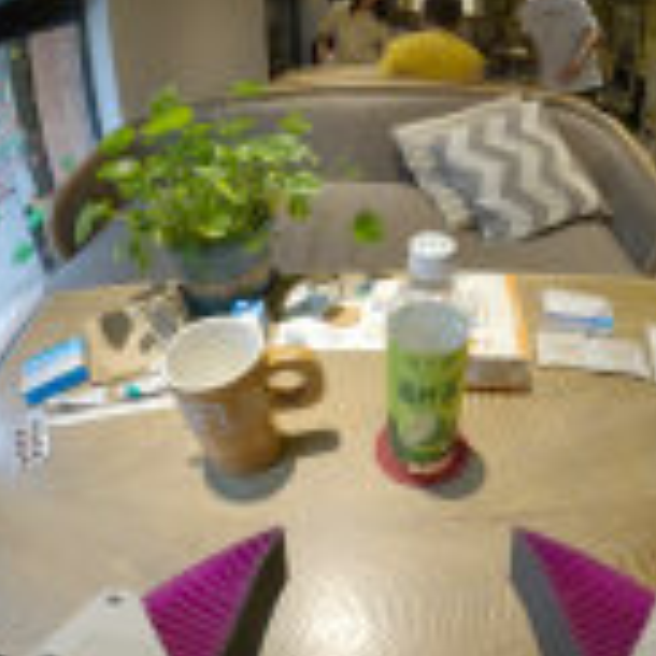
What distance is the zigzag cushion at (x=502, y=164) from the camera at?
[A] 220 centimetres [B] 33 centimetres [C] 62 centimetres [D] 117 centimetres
[D] 117 centimetres
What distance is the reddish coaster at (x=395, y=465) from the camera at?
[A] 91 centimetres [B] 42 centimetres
[B] 42 centimetres
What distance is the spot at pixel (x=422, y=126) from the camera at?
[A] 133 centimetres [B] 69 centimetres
[A] 133 centimetres
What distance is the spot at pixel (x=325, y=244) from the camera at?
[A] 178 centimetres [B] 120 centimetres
[B] 120 centimetres
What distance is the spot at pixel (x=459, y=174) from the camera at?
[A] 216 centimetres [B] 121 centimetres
[B] 121 centimetres
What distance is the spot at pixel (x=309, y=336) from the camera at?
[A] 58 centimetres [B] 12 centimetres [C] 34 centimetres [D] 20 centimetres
[A] 58 centimetres
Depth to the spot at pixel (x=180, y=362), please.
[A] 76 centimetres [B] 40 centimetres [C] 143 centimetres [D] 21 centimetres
[B] 40 centimetres
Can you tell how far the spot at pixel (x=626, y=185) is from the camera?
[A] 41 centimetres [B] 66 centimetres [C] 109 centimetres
[C] 109 centimetres
